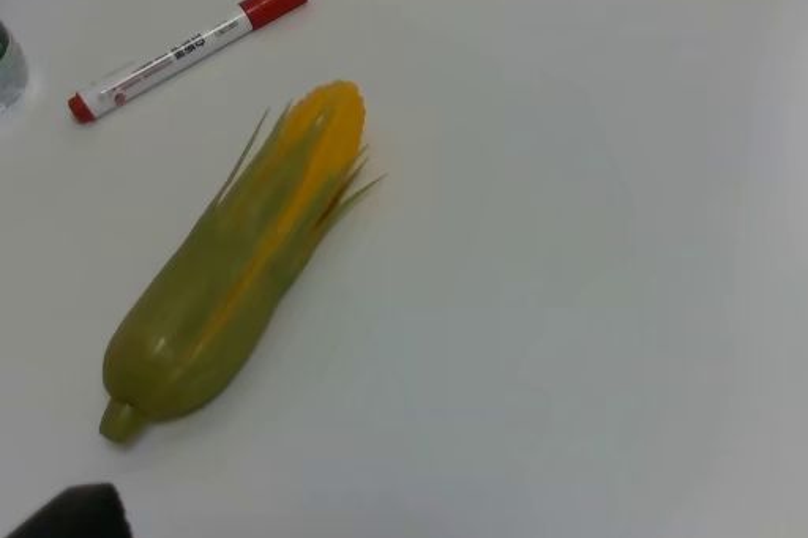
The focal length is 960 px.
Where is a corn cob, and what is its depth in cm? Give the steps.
Location: (237, 275)
Edges: (112, 440), (360, 95)
Apparent span = √((360 − 112)² + (440 − 95)²) = 425 px
Real span ≈ 20.3 cm
Depth = focal length × real span ÷ apparent span = 960 × 20.3 ÷ 425 = 45.9 cm
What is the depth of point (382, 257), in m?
0.479
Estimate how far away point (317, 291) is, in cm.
46.8
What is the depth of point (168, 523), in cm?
39.8
